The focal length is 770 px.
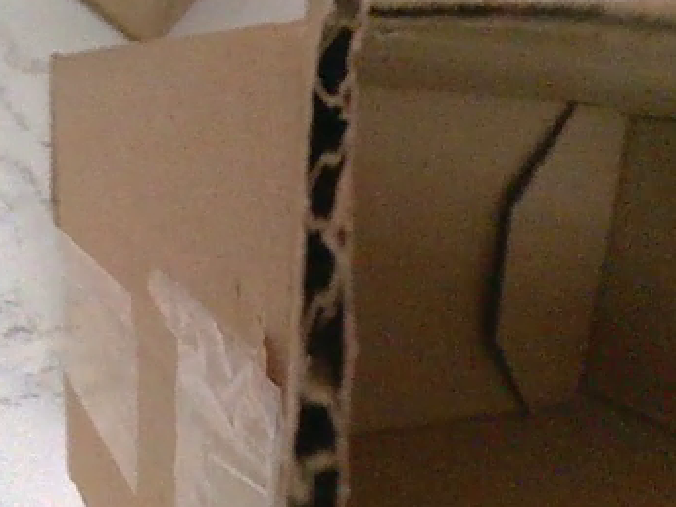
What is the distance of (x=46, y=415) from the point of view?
0.860 feet

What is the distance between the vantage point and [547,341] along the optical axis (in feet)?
1.015

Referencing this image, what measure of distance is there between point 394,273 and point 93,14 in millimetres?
151

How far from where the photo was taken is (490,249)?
290 mm

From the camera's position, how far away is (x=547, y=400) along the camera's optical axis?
31.4 cm

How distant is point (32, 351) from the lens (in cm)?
26.5

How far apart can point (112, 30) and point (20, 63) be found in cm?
3.8

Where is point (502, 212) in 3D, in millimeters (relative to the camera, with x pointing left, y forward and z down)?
(-60, 288, -14)

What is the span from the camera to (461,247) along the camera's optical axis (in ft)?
0.930

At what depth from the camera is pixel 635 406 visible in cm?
30.2

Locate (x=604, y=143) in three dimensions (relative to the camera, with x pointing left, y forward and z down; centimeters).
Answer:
(-10.0, 30.3, -4.1)

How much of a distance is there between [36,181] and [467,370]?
0.576 feet

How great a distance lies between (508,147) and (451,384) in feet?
0.293

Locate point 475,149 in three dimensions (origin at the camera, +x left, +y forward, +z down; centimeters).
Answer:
(-4.7, 27.6, -3.5)

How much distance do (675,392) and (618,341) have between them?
3.0 cm

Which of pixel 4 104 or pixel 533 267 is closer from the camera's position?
pixel 4 104

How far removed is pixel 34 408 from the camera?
0.261m

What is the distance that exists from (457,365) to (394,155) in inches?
3.34

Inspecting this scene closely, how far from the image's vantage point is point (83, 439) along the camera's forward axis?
0.230 meters

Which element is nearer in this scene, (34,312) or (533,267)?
(34,312)
